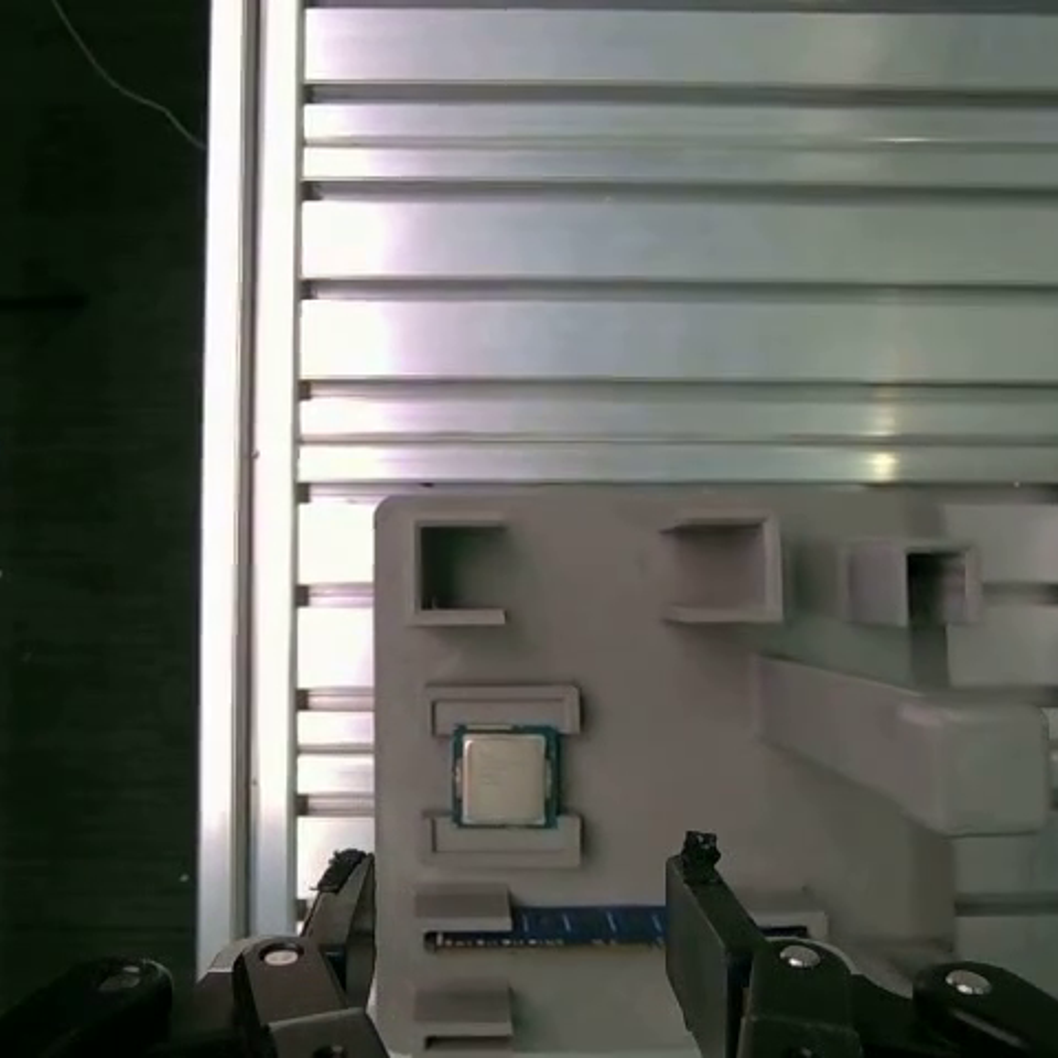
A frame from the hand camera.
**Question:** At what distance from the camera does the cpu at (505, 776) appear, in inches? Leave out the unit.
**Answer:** 12.4

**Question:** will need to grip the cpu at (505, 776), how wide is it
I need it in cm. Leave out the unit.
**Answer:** 3.8

